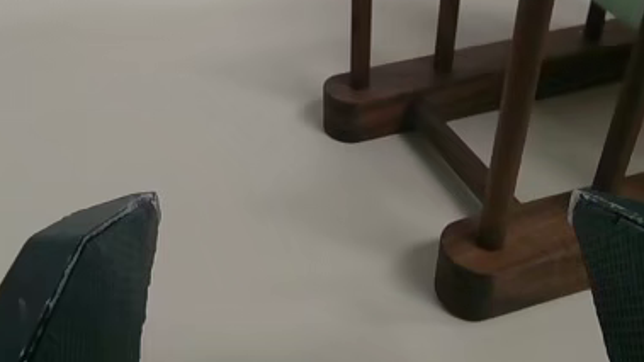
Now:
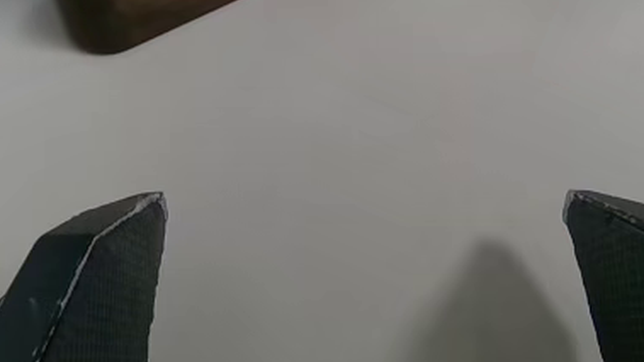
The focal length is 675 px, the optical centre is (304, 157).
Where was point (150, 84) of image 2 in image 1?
out of view
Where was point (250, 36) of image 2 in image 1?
[589, 337]
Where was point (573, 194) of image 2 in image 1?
on the gripper
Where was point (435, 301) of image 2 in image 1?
out of view
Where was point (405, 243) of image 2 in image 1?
out of view
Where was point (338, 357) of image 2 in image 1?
out of view
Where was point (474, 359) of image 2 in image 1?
out of view
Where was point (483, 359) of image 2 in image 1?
out of view
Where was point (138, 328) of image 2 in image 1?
on the gripper
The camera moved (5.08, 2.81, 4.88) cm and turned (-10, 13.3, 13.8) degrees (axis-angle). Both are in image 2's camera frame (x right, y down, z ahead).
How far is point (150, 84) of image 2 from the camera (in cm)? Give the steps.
In image 1: out of view, so can't triangulate
Depth ~ 14.0 cm
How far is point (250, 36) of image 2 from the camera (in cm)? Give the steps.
In image 1: (589, 337)
Lens distortion: small
With the camera's turn undone = (589, 337) rotated by (10, -13.3, -13.8) degrees = (432, 160)
Parallax in x = 432 - 250 = 182 px
Pixels from centre = 432 - 304 = 128 px
Depth = (focal length * move right - pixels from centre * move ahead) / parallax = (675 * 5.08 - 128 * 4.88) / 182 = (3429 - 624.64) / 182 = 2804.36 / 182 = 15.4 cm
